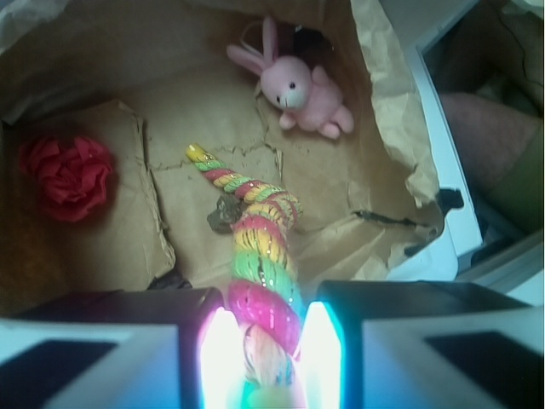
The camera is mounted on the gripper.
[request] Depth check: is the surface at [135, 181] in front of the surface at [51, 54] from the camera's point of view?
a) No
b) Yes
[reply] a) No
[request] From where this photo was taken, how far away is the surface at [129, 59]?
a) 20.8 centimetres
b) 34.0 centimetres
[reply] a) 20.8 centimetres
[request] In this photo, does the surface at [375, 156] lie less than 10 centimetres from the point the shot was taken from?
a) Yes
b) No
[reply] b) No
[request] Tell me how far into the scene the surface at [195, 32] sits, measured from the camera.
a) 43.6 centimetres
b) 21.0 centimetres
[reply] b) 21.0 centimetres
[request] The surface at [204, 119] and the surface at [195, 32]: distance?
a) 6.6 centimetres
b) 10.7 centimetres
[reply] a) 6.6 centimetres
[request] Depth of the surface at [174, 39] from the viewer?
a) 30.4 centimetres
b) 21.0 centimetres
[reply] b) 21.0 centimetres
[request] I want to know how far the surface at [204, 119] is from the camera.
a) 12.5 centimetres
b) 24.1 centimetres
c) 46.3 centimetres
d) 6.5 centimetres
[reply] b) 24.1 centimetres
